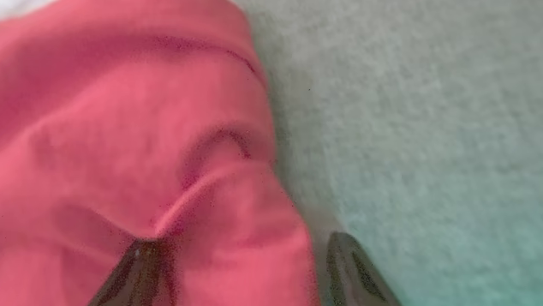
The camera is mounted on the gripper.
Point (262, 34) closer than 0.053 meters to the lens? Nope.
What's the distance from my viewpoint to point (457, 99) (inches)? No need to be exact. Depth: 4 inches.
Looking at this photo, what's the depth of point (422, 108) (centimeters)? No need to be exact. Somewhere near 10 centimeters.
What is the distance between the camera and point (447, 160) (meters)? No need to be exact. The depth is 0.09 meters.
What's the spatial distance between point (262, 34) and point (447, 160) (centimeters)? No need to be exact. I get 6 centimeters.
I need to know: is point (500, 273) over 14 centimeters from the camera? Nope.
